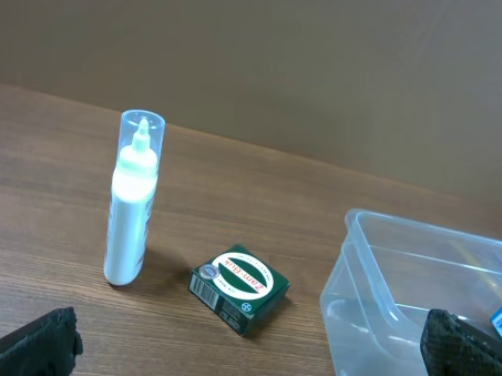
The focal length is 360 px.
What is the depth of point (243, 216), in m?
0.430
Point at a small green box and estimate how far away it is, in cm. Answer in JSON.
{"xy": [237, 286], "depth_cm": 29.7}
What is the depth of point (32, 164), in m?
0.401
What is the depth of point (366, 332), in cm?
25.0
